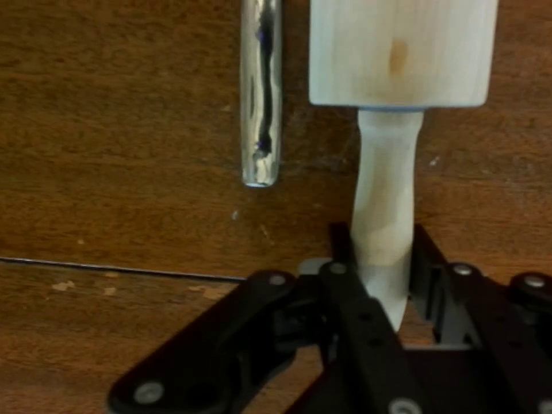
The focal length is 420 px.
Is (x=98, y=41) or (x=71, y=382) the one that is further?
(x=71, y=382)

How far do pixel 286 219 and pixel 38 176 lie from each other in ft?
0.35

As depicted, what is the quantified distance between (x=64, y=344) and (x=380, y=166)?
16.4cm

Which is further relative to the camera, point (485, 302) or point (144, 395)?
point (485, 302)

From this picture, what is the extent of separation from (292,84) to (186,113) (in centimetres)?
4.5

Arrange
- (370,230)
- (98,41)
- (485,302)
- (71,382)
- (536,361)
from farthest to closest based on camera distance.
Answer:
(71,382) → (98,41) → (370,230) → (485,302) → (536,361)

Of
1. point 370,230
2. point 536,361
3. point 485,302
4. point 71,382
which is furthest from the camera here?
point 71,382

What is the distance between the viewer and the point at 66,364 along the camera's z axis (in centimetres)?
20.2

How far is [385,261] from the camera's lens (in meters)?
0.15

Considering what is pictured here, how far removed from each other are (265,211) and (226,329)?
0.09m

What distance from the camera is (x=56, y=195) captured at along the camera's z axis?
18.5cm

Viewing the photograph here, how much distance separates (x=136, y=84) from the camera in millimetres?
173

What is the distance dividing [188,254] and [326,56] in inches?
4.05

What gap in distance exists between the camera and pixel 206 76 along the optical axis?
0.17 m

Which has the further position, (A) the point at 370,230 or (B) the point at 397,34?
(A) the point at 370,230

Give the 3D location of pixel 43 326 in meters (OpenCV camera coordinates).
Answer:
(-0.106, 0.055, 0.198)

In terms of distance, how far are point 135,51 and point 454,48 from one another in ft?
0.39

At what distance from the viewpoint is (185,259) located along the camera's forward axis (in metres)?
0.19

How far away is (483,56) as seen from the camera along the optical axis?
0.412 feet

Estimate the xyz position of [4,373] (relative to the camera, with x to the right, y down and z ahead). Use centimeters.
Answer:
(-12.7, 7.8, 20.4)

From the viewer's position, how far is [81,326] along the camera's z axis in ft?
0.65

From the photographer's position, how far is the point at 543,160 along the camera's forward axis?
170 mm

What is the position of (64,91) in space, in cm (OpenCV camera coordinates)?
(-8.5, -4.7, 17.5)
